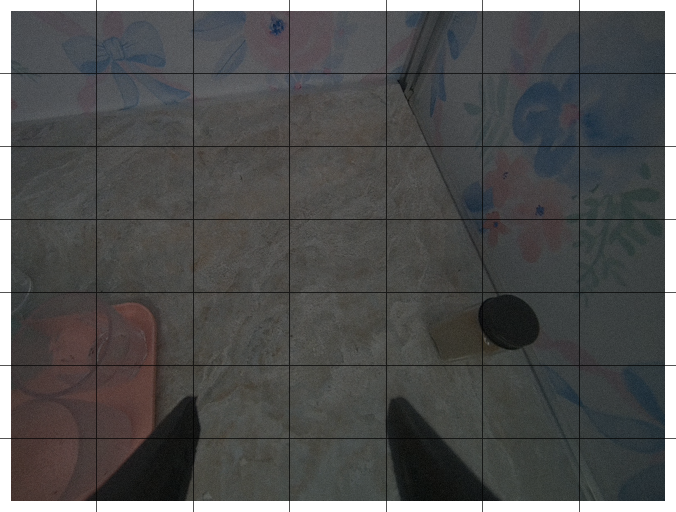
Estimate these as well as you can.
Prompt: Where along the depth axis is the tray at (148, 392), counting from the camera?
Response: Somewhere near 27.3 centimetres.

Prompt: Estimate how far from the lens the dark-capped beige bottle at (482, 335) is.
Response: It's about 27.0 centimetres away.

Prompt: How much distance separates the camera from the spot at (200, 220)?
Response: Depth: 36.6 centimetres.

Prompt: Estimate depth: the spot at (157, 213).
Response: Close to 36.0 centimetres.

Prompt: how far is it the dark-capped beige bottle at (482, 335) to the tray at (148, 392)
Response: 34.1 centimetres

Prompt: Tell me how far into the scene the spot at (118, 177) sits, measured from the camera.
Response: Somewhere near 37.2 centimetres.

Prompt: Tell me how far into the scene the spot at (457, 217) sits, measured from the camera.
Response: Estimated at 43.0 centimetres.

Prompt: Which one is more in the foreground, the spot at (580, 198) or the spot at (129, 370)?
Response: The spot at (129, 370) is the nearer one.

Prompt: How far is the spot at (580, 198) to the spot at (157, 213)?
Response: Straight line: 51.3 centimetres.

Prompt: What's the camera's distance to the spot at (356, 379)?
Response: 32.1 centimetres from the camera.

